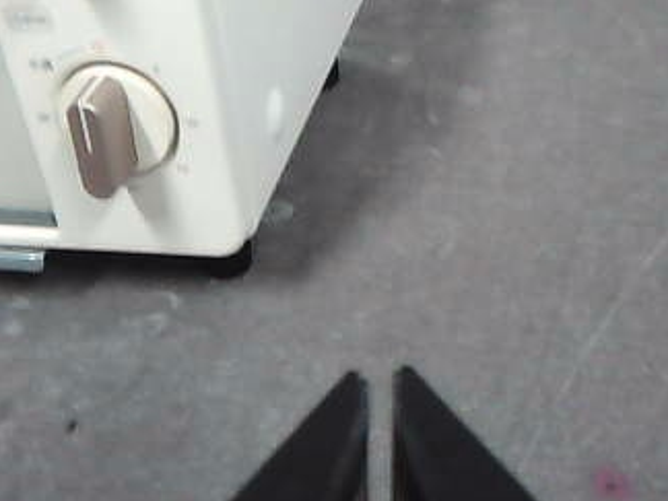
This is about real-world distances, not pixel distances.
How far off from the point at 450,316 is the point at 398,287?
0.076 feet

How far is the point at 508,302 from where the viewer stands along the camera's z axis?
1.023 ft

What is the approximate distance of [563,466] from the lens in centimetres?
25.9

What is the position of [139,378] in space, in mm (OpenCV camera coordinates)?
(-61, 40, 302)

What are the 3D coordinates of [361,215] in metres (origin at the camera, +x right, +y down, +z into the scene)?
(0.011, -0.014, 0.358)

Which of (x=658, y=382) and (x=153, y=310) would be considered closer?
(x=658, y=382)

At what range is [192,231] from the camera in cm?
29.8

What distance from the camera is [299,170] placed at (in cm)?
38.7

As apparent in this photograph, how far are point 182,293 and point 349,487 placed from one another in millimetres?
243

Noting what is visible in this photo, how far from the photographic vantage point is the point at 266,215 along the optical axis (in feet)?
1.192

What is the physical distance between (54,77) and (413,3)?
28.6cm

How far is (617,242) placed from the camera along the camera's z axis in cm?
33.1

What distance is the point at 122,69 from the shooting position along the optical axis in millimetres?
264

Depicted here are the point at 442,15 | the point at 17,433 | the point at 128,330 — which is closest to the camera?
the point at 17,433

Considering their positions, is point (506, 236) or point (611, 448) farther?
point (506, 236)

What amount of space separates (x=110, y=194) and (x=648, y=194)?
20.1cm

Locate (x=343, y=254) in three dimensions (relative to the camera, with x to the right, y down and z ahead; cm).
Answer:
(0.3, 0.1, 34.0)

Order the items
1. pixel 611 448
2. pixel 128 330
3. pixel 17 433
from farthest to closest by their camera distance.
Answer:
pixel 128 330 > pixel 17 433 > pixel 611 448

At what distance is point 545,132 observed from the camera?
393mm

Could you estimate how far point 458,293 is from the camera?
1.043 feet

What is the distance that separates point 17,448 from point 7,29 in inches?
4.81

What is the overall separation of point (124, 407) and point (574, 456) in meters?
0.135
